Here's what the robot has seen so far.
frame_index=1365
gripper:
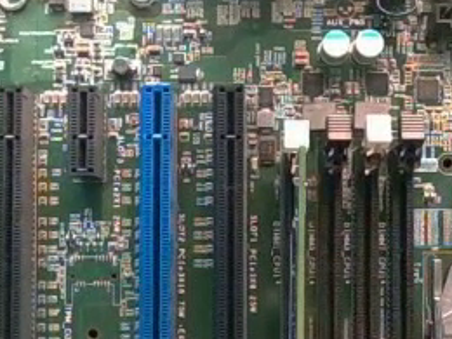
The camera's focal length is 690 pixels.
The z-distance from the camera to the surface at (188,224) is 0.199 metres.
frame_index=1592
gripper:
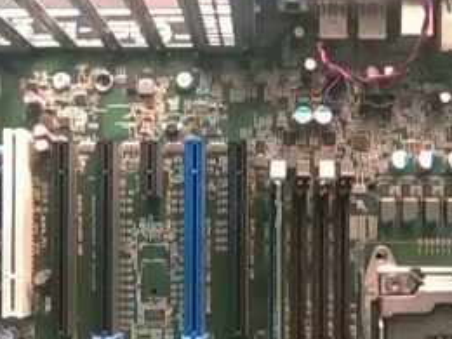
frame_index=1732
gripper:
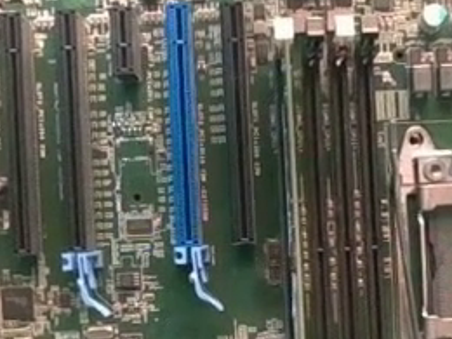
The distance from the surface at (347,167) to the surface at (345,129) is 0.015 metres.
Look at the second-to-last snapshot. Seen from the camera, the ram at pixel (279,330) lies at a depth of 0.314 metres.
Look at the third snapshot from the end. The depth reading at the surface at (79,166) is 0.196 metres.
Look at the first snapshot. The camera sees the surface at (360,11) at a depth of 0.205 metres.
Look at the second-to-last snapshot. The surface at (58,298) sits 0.315 metres from the camera.
